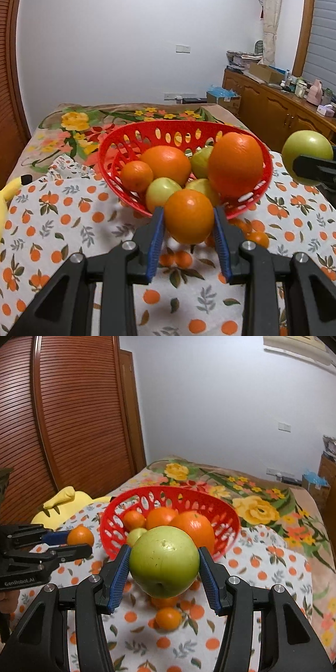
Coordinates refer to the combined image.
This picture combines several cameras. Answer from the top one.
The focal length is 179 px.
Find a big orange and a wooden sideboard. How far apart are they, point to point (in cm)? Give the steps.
Big orange: pixel (235, 164), depth: about 20.9 cm
Wooden sideboard: pixel (279, 112), depth: about 141.9 cm
Difference across the image: about 89.3 cm
Depth difference = 141.9 - 20.9 = 121.0 cm
Distance = sqrt(difference across the image^2 + depth difference^2) = sqrt(89.3^2 + 121.0^2) = 150.4 cm
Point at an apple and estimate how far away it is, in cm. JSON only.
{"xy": [308, 152], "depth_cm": 12.5}
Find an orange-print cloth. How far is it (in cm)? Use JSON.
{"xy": [60, 213], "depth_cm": 23.9}
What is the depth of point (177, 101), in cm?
215.0
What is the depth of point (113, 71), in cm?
164.0
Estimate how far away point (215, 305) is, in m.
0.170
